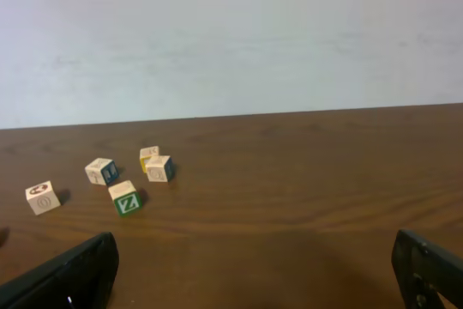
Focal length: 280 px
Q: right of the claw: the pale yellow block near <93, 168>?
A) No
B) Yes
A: A)
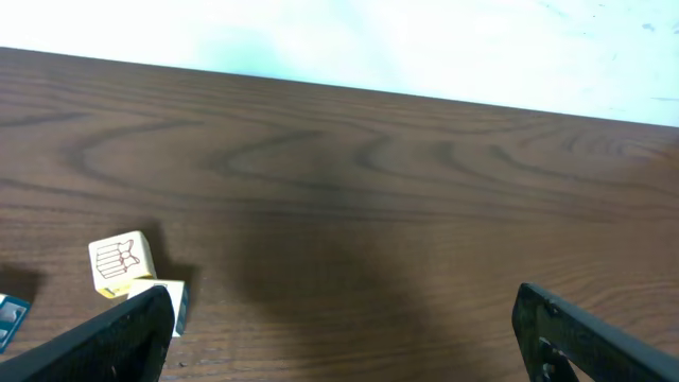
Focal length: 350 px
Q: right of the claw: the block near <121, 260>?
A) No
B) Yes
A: A)
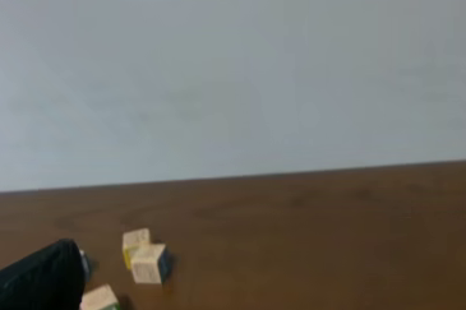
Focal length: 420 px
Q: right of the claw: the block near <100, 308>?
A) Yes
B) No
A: B)
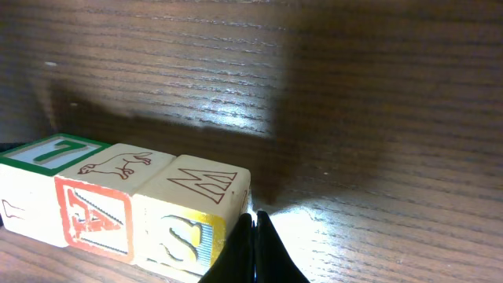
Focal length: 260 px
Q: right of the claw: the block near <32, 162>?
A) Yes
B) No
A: B)
